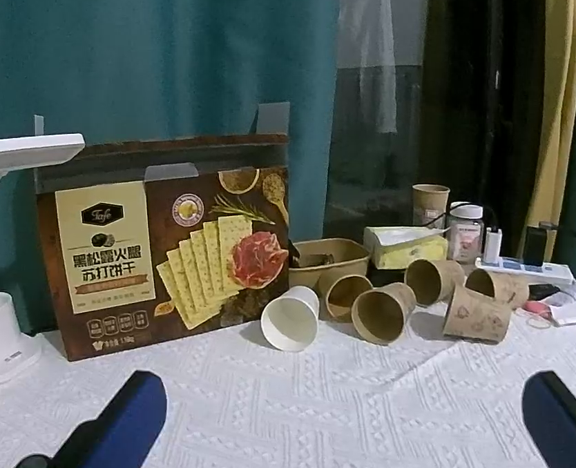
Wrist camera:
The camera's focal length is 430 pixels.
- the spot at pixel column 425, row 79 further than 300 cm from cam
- No
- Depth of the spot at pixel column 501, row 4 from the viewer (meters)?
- Approximately 1.060 m
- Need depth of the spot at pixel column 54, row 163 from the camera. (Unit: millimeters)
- Approximately 395 mm
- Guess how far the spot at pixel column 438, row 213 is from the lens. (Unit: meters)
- Approximately 0.782 m
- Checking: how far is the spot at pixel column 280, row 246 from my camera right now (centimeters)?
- Approximately 59.4 cm
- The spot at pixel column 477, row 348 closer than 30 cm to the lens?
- No
